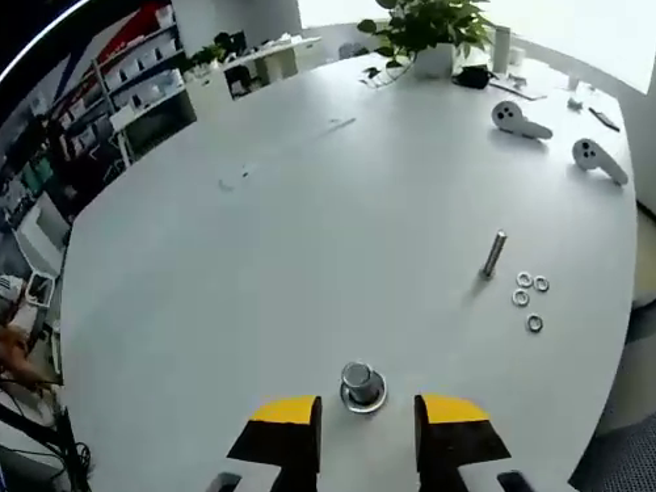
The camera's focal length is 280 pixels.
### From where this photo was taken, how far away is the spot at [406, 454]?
6.1 inches

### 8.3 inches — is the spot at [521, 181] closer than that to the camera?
no

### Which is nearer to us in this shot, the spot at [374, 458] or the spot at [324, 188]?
the spot at [374, 458]

